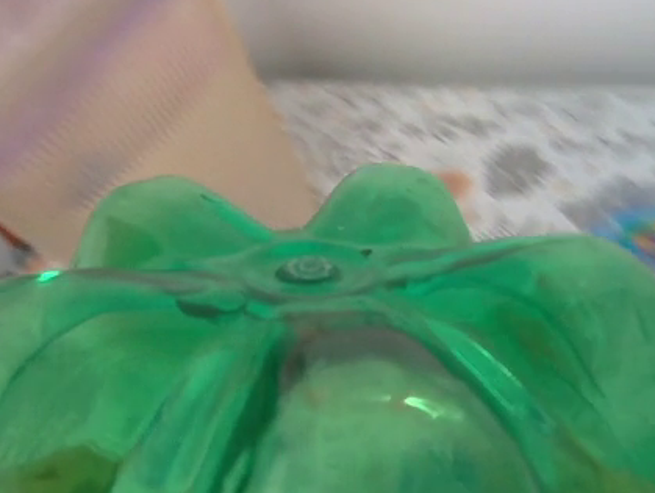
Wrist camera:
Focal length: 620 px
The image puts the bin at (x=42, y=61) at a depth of 343 mm.
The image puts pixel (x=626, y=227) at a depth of 396 mm.
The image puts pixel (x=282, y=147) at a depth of 530 mm.
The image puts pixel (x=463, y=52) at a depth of 658 mm.
